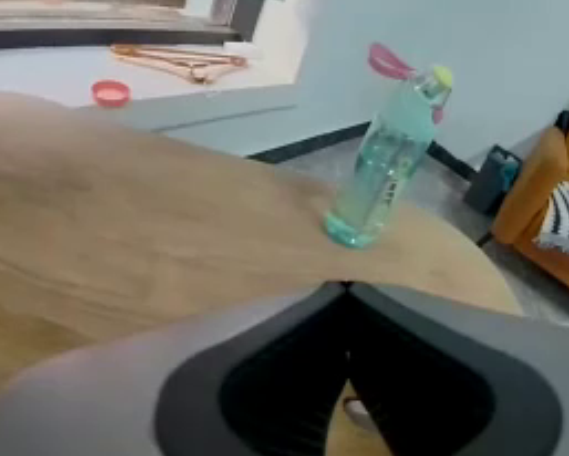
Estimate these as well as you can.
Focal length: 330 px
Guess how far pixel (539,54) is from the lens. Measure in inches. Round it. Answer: 46 inches
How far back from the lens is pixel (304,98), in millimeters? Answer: 1131 millimeters
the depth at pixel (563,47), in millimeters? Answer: 1085 millimeters
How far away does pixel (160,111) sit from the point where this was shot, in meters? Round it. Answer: 0.77 meters
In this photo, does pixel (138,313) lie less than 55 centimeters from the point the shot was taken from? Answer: Yep
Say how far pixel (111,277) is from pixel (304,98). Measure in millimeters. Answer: 968 millimeters
